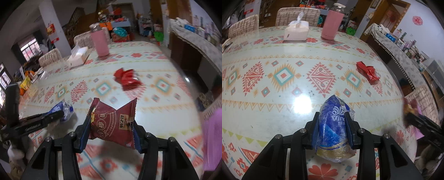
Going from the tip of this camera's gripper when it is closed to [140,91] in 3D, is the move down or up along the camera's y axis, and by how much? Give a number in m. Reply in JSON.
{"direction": "up", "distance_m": 0.048}

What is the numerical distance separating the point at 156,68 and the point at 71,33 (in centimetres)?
417.8

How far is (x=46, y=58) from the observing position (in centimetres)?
71.2

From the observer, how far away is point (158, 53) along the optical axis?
1.121 ft

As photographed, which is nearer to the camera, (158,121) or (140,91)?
(158,121)

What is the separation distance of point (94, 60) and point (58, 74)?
23.3cm

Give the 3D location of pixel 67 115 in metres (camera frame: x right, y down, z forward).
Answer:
(-0.102, 0.050, 0.187)

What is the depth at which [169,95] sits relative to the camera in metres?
0.194

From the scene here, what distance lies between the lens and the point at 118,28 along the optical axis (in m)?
1.869

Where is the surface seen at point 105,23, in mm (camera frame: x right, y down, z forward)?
(-128, -2183, 1891)

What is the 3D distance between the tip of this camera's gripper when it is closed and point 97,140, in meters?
0.081

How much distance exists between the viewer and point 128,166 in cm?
12.0

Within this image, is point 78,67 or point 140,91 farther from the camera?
point 78,67

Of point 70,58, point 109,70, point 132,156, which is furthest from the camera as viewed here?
point 70,58

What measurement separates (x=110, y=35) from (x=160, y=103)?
2649 millimetres

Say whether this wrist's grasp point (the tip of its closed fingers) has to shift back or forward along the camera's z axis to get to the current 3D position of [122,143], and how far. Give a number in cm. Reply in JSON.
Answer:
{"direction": "back", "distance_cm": 3.3}

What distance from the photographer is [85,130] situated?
0.277 feet

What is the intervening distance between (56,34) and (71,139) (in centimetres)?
310.5

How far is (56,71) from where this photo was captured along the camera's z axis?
48.5 cm

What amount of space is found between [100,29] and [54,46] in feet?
9.765

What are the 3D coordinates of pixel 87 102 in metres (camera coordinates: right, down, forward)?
(-0.065, 0.021, 0.246)

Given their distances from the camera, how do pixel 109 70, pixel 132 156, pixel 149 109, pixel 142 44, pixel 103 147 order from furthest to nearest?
pixel 142 44 > pixel 109 70 > pixel 149 109 > pixel 103 147 > pixel 132 156

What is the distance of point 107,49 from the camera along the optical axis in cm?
39.7

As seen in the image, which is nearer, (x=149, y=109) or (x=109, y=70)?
(x=149, y=109)

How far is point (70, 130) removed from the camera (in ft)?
0.650

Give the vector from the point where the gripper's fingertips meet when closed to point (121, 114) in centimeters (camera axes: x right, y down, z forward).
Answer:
(1.3, -1.3, -2.5)

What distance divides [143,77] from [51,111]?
0.286m
